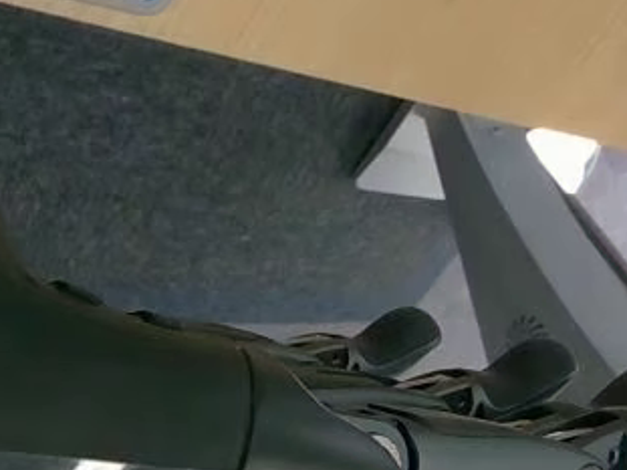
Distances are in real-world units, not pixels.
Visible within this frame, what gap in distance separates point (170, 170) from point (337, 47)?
1116 millimetres

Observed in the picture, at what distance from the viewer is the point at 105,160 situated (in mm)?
1476

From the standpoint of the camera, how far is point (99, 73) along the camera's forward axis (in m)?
1.345

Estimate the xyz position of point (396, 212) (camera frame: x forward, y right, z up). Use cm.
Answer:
(183.9, 17.8, 4.7)

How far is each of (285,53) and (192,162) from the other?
1.111m

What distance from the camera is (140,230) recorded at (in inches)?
64.01

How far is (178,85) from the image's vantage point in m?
1.401

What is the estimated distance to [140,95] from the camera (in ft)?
4.582

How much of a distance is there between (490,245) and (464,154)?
0.179 m

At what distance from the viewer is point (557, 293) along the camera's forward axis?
132.7 centimetres

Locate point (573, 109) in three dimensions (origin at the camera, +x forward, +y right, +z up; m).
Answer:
(0.567, 0.176, 0.085)

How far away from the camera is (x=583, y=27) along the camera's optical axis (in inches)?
20.09

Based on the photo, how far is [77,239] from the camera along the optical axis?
159.6cm

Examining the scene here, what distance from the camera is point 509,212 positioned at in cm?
142.9

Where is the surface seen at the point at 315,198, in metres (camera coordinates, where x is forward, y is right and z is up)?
(1.715, 0.012, 0.071)
